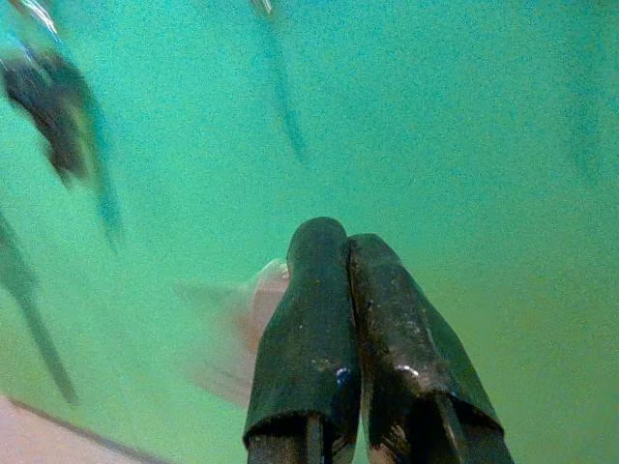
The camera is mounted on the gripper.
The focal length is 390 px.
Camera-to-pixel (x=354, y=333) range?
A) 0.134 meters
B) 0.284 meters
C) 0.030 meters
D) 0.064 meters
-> D)
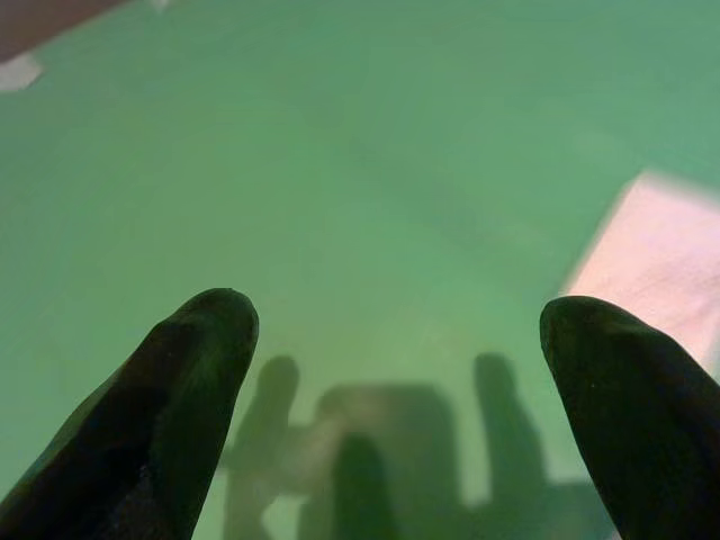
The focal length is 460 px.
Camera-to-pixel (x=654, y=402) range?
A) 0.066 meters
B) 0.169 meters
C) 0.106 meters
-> A)
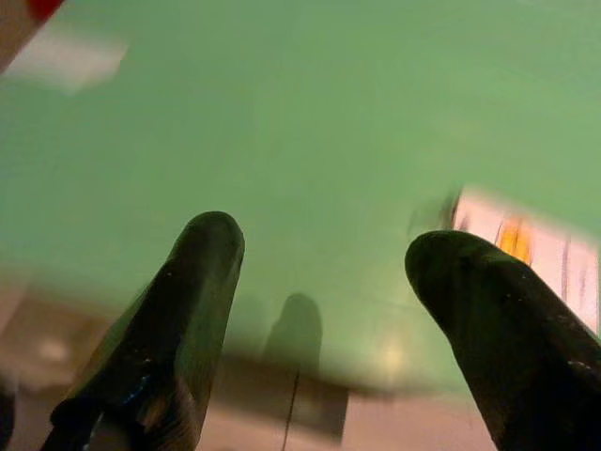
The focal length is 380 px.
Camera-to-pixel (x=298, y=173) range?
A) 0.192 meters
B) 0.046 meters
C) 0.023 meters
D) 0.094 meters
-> A)
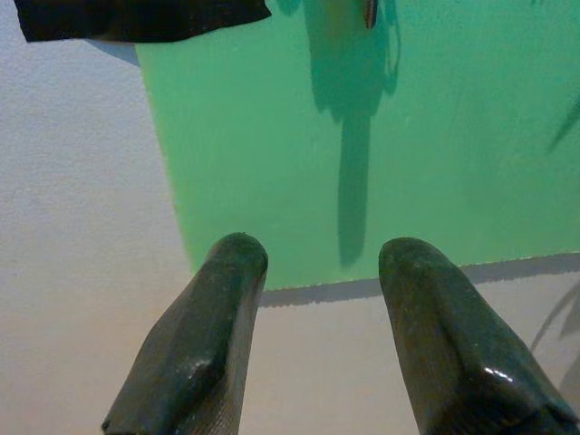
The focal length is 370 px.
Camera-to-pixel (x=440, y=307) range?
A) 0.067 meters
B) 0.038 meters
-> A)
